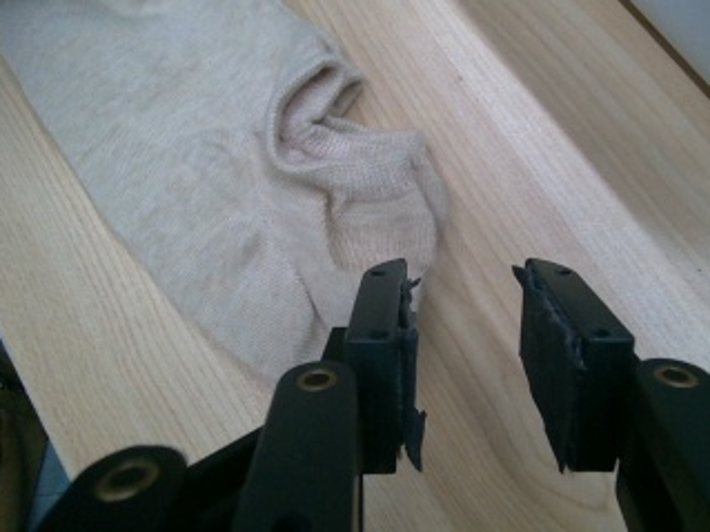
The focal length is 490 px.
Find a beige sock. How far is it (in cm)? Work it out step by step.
Location: (259, 196)
Edges: (106, 217), (325, 35)
Apparent size = √((325 - 106)² + (217 - 35)²) = 285 px
Actual size ≈ 8.9 cm
Distance = focal length · actual size / apparent size = 490 · 8.9 / 285 = 15.3 cm
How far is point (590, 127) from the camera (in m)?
0.152
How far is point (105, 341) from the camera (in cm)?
14.1
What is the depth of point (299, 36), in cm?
15.9
